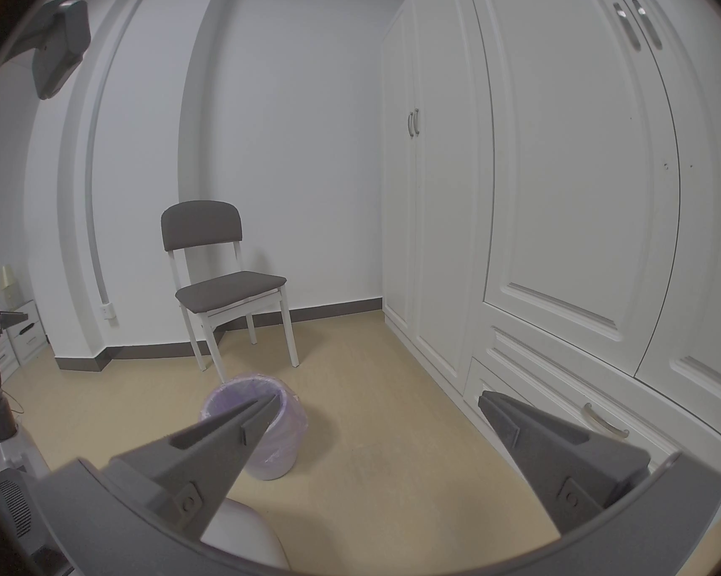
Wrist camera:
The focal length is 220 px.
From the camera, point (379,380) is more distant than point (485,225) by 389 mm.
As far as I can tell, point (391,264) is 1131 mm from the camera.
Point (425,202) and point (441,132) sit about 253 mm from each other.
As far as I can tell, point (522,180) is 361 mm from the camera.
In camera coordinates, point (425,202) has a depth of 749 mm.
Seen from the camera, point (229,392) lies at a depth of 528 mm.
Point (441,132) has a depth from the camera of 583 mm.
Point (379,380) lies at a distance from point (391,264) of about 581 mm.
